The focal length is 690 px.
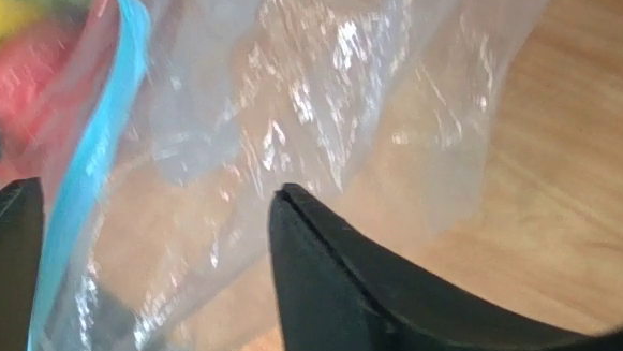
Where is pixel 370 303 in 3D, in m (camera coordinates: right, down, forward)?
(0.006, 0.015, 0.087)

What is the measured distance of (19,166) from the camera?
185 mm

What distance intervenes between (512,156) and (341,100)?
8.4cm

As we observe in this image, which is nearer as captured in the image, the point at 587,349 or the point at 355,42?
the point at 587,349

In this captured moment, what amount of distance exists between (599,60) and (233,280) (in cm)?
21.3

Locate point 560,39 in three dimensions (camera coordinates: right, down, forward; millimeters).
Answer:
(108, -62, 337)

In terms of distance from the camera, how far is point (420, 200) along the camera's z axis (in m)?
0.365

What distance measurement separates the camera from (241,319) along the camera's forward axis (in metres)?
0.416

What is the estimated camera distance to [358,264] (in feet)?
0.332

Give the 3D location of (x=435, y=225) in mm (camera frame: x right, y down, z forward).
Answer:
(58, 24, 367)

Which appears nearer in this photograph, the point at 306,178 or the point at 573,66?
the point at 573,66

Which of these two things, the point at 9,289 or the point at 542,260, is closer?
the point at 9,289

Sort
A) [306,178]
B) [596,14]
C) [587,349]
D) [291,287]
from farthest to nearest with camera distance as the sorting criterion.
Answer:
1. [306,178]
2. [596,14]
3. [291,287]
4. [587,349]

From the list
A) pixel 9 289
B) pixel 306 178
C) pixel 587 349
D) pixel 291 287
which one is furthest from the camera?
pixel 306 178

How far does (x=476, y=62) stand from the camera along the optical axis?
0.346 metres

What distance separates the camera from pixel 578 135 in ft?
1.115

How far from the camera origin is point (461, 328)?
0.254 ft

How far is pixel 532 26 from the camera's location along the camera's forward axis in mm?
339

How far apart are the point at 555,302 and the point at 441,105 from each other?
102 mm

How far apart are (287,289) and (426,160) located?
0.234 m

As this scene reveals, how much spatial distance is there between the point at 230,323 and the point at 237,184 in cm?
8.6

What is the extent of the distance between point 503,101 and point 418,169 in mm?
50

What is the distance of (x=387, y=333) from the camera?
79mm
